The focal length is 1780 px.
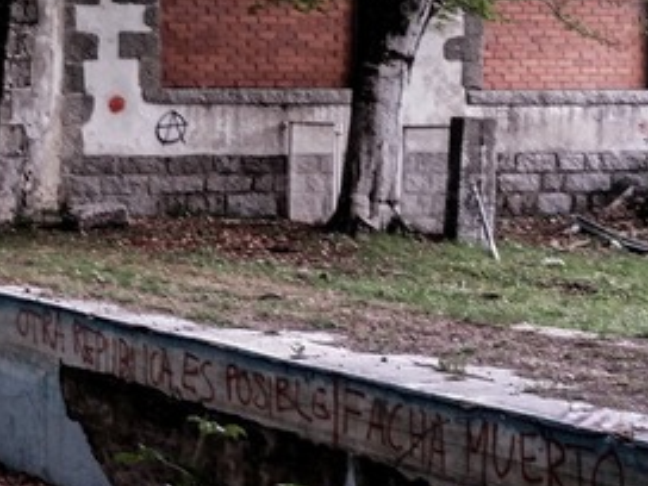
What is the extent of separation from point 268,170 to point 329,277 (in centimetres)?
479

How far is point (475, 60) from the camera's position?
19.2m

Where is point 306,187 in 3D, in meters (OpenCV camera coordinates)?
(-0.19, -0.58, 18.49)

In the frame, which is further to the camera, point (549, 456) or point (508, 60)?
point (508, 60)

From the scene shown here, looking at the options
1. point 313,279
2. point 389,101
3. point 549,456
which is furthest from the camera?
point 389,101

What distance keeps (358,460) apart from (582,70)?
40.6 feet

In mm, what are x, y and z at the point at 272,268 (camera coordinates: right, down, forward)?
(-408, 199, 14204)

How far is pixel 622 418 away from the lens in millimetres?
7435

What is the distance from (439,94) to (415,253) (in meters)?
4.11

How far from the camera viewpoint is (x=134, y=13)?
1750cm

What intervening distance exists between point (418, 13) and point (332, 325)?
6.43m

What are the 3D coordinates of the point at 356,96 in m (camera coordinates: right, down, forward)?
(0.29, -1.34, 16.47)

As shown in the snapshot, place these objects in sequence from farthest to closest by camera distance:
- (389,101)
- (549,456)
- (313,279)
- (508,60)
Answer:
(508,60), (389,101), (313,279), (549,456)

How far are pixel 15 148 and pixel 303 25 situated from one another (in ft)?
11.7

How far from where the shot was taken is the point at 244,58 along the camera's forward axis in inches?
717

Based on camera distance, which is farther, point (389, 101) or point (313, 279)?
point (389, 101)

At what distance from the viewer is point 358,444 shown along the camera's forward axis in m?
8.15

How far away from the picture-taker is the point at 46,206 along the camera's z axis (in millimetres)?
16973

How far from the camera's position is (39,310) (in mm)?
10980

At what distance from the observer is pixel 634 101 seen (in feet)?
66.1

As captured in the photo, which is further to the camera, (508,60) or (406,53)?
(508,60)

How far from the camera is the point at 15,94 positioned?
16542mm

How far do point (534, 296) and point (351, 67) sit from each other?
652cm
